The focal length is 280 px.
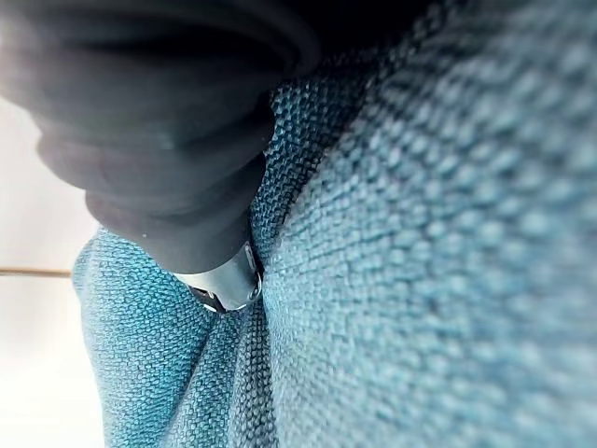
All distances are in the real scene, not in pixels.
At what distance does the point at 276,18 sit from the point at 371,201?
3.5 cm

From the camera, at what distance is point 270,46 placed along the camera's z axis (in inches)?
2.00

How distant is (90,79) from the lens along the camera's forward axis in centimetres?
4.3

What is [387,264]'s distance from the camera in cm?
5.1

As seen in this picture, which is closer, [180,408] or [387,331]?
[387,331]

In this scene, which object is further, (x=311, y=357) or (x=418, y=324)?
(x=311, y=357)

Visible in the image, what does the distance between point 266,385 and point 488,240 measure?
0.222 feet

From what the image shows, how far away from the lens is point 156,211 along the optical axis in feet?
0.201

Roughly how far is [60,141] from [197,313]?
0.063m

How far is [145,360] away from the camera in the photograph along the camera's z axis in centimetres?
9.6

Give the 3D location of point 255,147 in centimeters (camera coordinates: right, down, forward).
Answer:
(-0.8, -1.9, 6.1)

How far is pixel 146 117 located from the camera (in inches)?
1.85

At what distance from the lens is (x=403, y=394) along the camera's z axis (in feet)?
0.156

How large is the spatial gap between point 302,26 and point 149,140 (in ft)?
0.111

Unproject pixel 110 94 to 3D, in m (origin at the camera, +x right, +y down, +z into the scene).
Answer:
(-0.029, -0.022, 0.045)

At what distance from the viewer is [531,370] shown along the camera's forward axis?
0.037m

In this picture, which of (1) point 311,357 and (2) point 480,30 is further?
(1) point 311,357

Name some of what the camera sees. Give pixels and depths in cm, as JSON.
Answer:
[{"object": "weave", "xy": [448, 280], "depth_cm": 4.4}]
